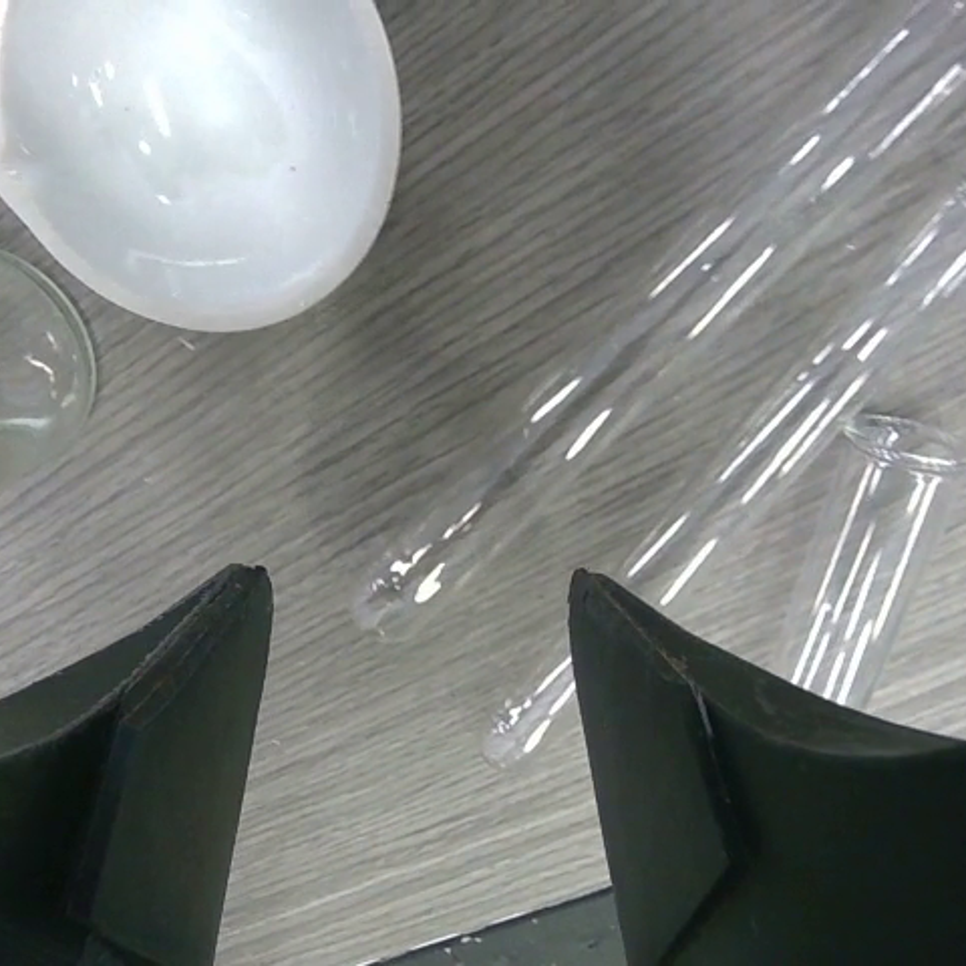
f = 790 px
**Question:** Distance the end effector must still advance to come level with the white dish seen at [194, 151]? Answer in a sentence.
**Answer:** For the fingertips to be even with the white dish seen at [194, 151], the arm must advance 1.6 in.

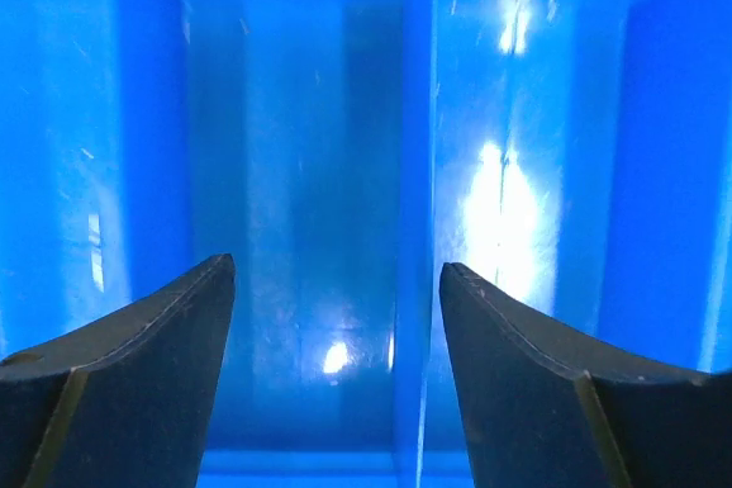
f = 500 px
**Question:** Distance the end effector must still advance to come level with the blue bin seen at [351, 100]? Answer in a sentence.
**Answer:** For the fingertips to be even with the blue bin seen at [351, 100], the arm must advance 2.6 in.

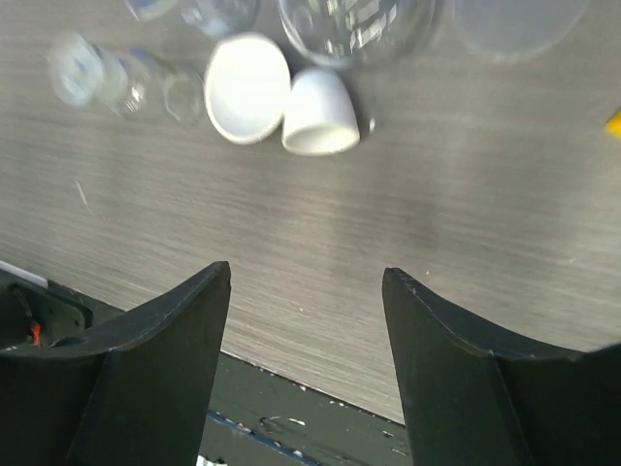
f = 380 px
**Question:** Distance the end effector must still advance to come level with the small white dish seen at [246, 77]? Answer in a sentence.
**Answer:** For the fingertips to be even with the small white dish seen at [246, 77], the arm must advance 6.0 in.

